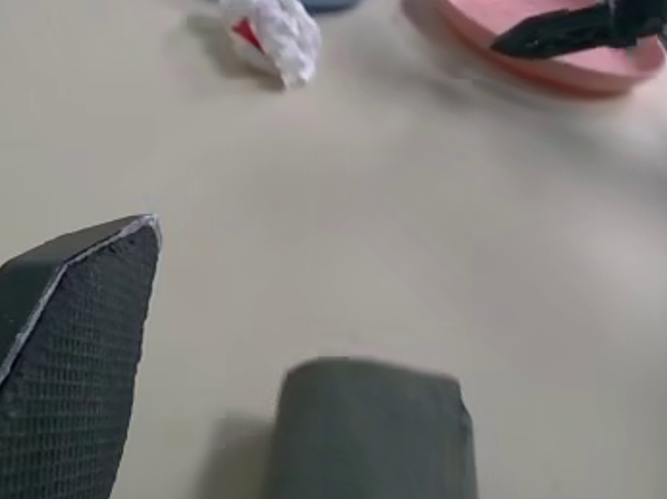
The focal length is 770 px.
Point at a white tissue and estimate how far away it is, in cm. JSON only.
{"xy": [257, 12], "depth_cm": 41.2}
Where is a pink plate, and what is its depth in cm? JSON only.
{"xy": [629, 70], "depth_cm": 57.0}
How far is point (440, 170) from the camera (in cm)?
39.2
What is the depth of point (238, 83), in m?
0.407
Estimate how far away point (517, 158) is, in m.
0.425
